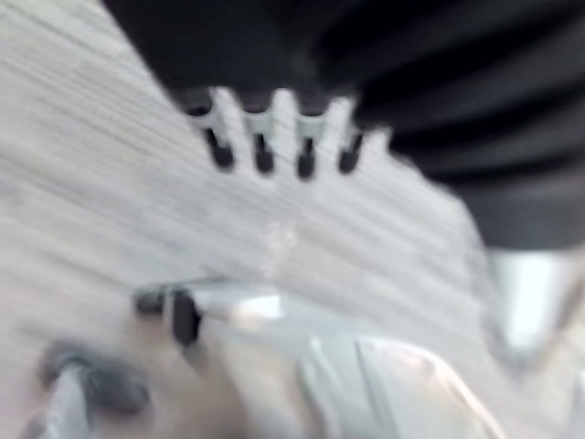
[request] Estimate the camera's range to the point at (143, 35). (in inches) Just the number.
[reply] 2.8
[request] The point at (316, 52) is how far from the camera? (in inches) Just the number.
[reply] 2.5
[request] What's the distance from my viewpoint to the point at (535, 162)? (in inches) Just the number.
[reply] 2.6
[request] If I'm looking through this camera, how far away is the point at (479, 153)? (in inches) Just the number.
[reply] 2.6
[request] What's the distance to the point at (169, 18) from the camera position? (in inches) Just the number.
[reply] 2.6
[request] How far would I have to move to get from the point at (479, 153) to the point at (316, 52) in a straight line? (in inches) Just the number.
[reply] 1.8
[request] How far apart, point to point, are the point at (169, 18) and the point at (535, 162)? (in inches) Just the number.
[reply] 3.7
